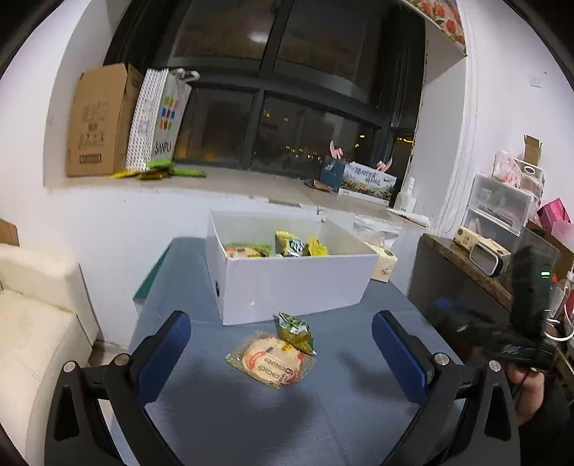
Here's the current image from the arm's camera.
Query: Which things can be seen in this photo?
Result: There is a blue-grey table, a white open bin with colourful packets in it, a round tan packet, a small yellowish packet, a brown cardboard box, large dark windows, a person's hand and black gripper fingers.
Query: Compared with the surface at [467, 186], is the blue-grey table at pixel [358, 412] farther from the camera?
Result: No.
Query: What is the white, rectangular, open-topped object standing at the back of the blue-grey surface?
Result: It is an open bin or box for holding things.
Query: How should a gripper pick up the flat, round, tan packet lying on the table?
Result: Grip it gently by its edges, so that the wrapper and whatever is inside aren't crushed.
